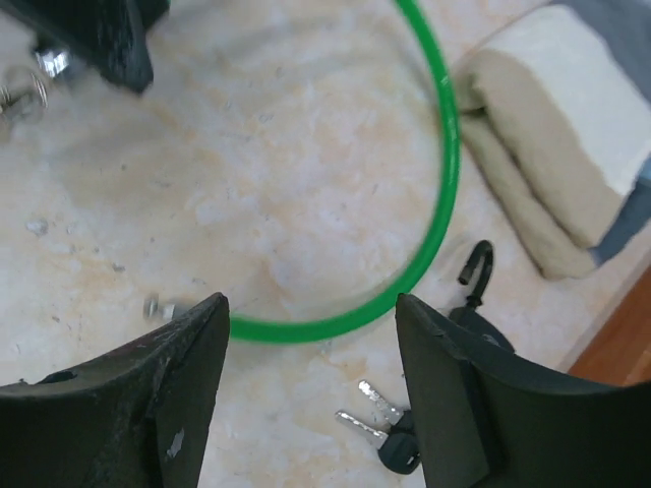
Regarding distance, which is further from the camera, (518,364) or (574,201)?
(574,201)

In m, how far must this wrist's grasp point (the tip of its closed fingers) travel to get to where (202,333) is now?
0.047

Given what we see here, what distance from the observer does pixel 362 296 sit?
0.887 ft

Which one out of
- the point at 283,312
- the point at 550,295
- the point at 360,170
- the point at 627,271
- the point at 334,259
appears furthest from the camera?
the point at 627,271

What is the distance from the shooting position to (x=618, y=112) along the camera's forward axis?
1.151 feet

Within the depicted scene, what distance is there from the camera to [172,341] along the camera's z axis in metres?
0.096

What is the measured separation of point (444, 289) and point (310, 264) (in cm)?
10.8

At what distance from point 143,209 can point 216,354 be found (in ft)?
0.420

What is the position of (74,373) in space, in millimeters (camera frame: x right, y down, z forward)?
(-49, 25, 77)

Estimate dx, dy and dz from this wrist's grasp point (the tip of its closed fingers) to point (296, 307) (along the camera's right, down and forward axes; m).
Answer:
(-0.014, 0.018, 0.101)

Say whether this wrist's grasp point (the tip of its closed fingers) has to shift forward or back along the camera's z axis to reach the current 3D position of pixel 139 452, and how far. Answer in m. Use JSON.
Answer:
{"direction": "back", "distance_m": 0.074}

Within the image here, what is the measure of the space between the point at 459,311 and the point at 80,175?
10.03 inches

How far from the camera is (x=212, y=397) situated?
0.127m

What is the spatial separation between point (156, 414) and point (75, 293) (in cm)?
15.4

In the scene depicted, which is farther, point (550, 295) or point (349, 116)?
point (550, 295)

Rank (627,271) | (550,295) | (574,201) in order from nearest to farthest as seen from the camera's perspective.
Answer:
(574,201) → (550,295) → (627,271)

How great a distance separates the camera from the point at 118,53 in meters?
0.155

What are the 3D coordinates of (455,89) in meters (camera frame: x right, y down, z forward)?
(0.105, -0.127, 0.321)

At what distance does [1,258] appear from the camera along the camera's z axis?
194 mm

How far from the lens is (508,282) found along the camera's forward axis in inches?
12.89

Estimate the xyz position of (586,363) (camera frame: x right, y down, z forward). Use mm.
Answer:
(219, 98, 331)

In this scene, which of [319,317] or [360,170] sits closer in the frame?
[319,317]

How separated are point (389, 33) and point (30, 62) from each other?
0.822 feet

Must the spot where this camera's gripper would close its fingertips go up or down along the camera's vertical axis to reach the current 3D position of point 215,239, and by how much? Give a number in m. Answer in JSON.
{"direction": "up", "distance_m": 0.025}

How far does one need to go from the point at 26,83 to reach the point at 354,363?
24.7 centimetres

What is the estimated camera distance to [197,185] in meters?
0.239

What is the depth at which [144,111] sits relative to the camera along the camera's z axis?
0.769 ft
